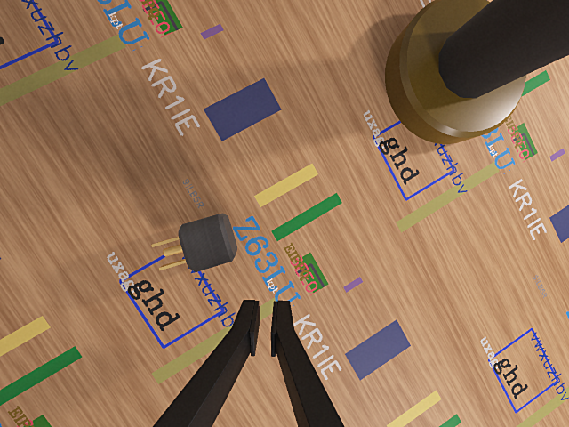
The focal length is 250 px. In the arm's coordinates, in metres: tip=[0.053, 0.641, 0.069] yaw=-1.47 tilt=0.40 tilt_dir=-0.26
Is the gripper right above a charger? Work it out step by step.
Charger: pixel (203, 244)
Where the gripper would land: (262, 285)
Error right in the picture ≈ -0.031 m
Error up in the picture ≈ 0.032 m
Picture right, in the arm's axes = (cos(yaw), sin(yaw)) = (cos(-1.47), sin(-1.47)) = (0.101, -0.995)
Picture up, in the arm's axes = (-sin(yaw), cos(yaw)) = (0.995, 0.101)
Move = error right × picture right + error up × picture up = -0.031 × (0.101, -0.995) + 0.032 × (0.995, 0.101) = (0.029, 0.034) m
Goal = tip + move = (0.053, 0.641) + (0.029, 0.034) = (0.082, 0.675) m
Length of the move = √(0.029² + 0.034²) = 0.045 m
Lined up (within 0.02 m)? 0.045 ≥ 0.02, so no
